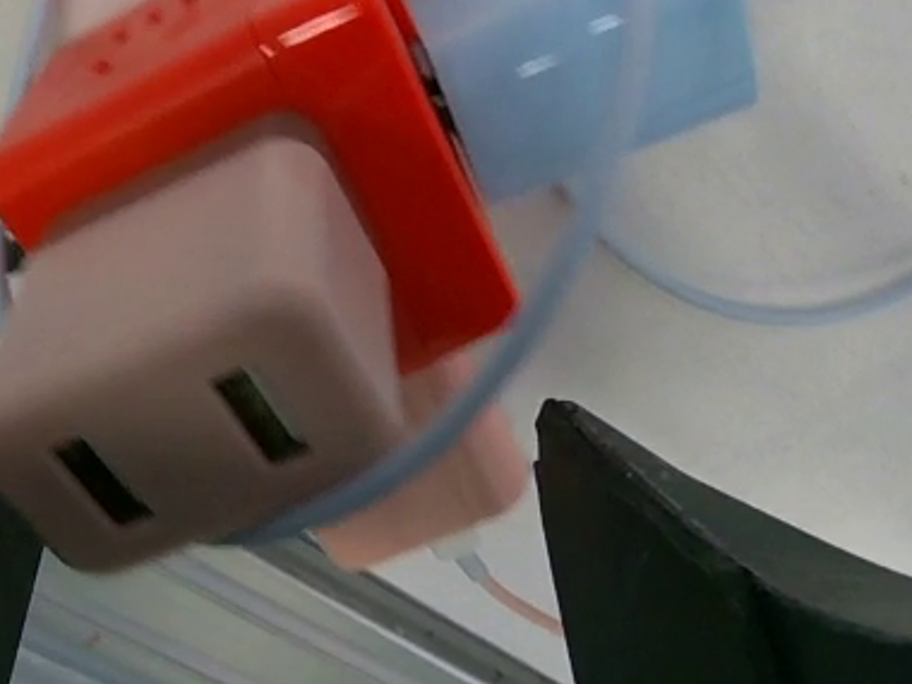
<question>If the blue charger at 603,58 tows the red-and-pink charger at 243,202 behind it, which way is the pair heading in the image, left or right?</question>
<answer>right</answer>
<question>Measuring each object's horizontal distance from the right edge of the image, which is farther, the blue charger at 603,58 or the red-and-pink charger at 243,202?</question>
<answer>the red-and-pink charger</answer>
